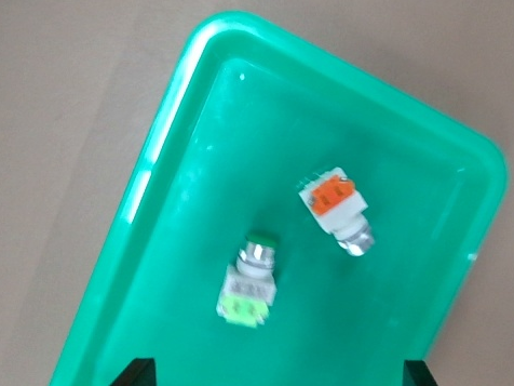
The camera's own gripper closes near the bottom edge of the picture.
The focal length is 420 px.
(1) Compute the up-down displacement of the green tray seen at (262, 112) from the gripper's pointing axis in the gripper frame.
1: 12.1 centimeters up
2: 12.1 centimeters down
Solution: 1
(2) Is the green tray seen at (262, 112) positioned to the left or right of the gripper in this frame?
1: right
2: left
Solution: 2
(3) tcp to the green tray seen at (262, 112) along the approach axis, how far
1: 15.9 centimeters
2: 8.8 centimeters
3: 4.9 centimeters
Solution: 1
